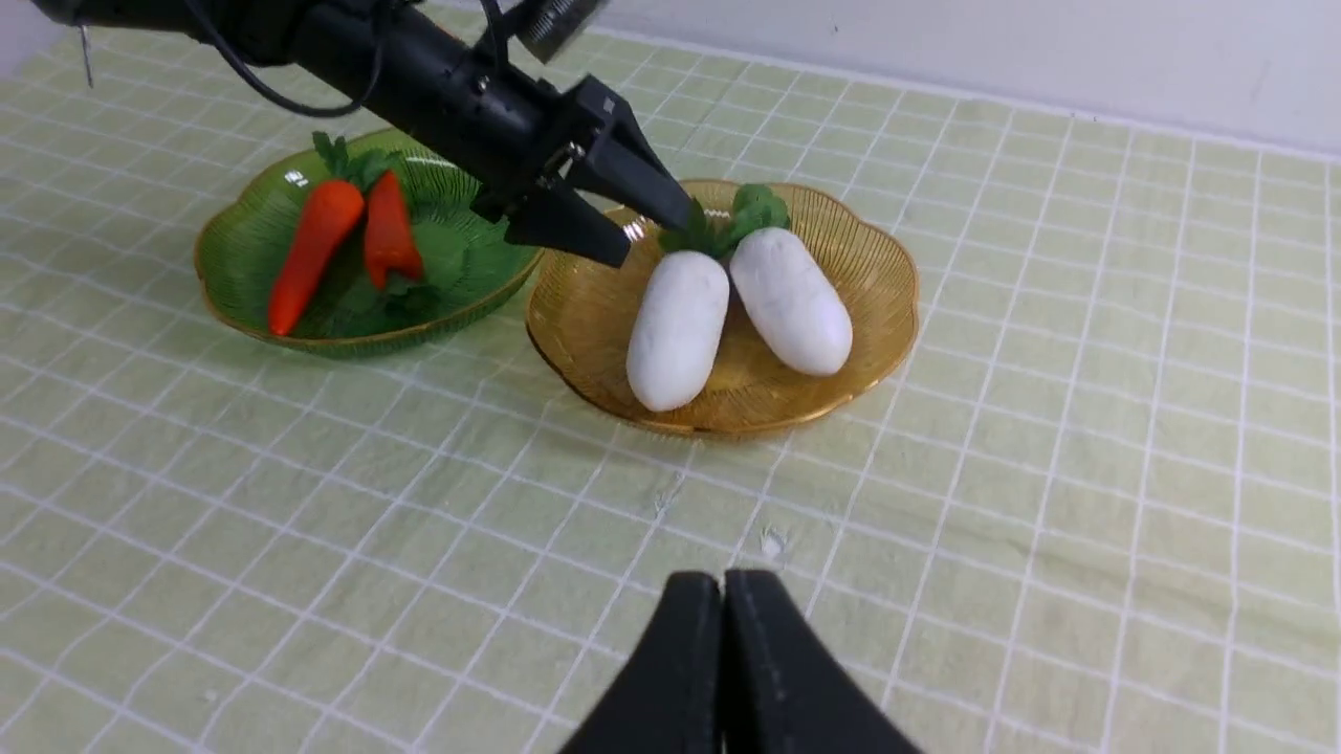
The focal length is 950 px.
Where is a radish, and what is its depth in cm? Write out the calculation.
Position in the image: (784, 289)
Edges: (754, 327), (827, 280)
Size in the image = √((827 - 754)² + (327 - 280)²) = 87 px
Physical size ≈ 5.4 cm
Distance = focal length · physical size / size in the image = 950 · 5.4 / 87 = 59.0 cm
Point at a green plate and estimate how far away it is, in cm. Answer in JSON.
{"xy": [477, 268], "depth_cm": 68.8}
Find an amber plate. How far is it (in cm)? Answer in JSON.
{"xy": [761, 399], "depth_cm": 58.4}
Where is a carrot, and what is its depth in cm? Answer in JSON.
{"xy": [389, 237], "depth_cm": 65.8}
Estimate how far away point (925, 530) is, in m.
0.512
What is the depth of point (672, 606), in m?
0.103
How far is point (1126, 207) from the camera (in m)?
0.711
